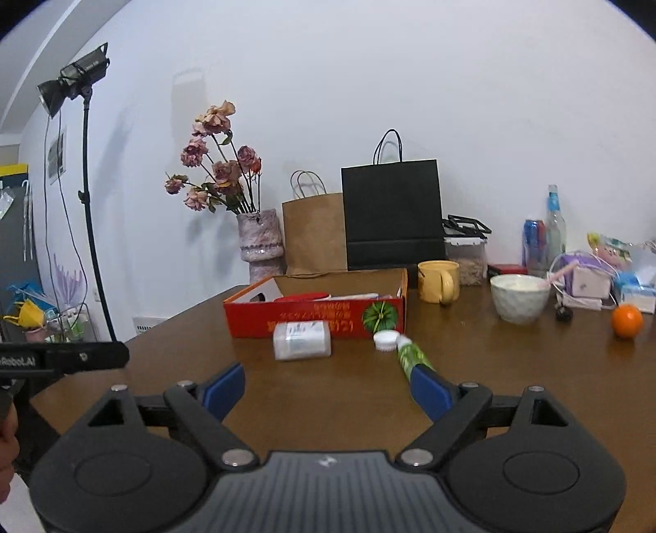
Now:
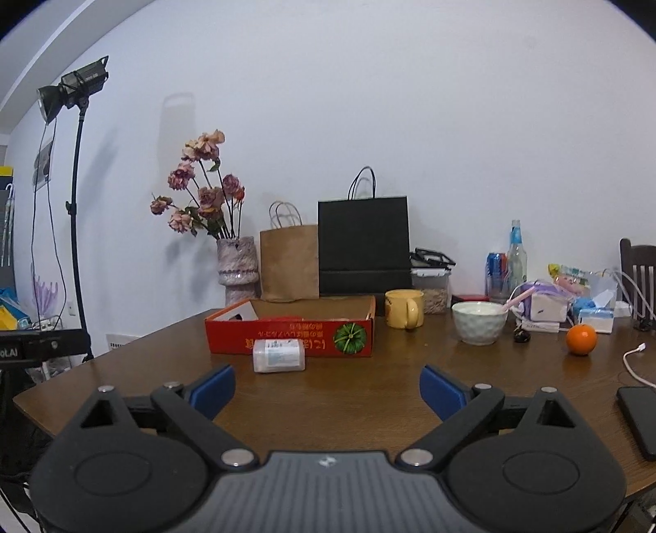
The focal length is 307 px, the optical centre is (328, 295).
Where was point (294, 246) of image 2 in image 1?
[318, 217]
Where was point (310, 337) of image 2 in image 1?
[336, 318]
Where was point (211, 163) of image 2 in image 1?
[223, 136]
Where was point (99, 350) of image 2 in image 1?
[125, 336]
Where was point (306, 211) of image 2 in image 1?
[329, 179]
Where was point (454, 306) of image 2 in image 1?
[492, 280]
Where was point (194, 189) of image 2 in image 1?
[208, 164]
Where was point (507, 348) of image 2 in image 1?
[548, 327]
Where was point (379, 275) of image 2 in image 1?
[411, 245]
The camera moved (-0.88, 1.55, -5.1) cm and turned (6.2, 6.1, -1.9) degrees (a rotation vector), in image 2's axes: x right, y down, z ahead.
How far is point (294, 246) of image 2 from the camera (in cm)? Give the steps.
Same point in image 1: (318, 217)
Lens distortion: small
Corrected for the turn = (318, 217) rotated by (-6.2, -6.1, 1.9) degrees = (288, 250)
Parallax in x = 288 - 294 = -6 px, too small to triangulate
Estimated depth ≈ 91.9 cm
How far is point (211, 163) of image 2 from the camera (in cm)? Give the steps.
Same point in image 1: (223, 136)
Lens distortion: too large to triangulate
Estimated depth ≈ 99.2 cm
